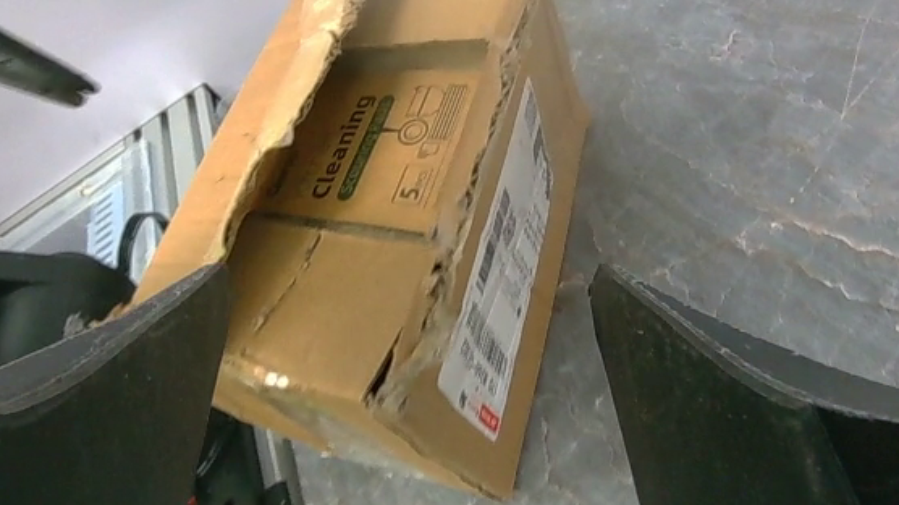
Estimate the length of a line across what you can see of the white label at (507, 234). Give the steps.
Actual span: about 13.0 cm
Edge pixels: (465, 418), (537, 108)
Span in pixels = sqrt((537 - 465)^2 + (418 - 108)^2) = 318 px
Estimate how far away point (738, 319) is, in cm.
26.7
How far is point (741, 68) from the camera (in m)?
0.33
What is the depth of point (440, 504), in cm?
28.0
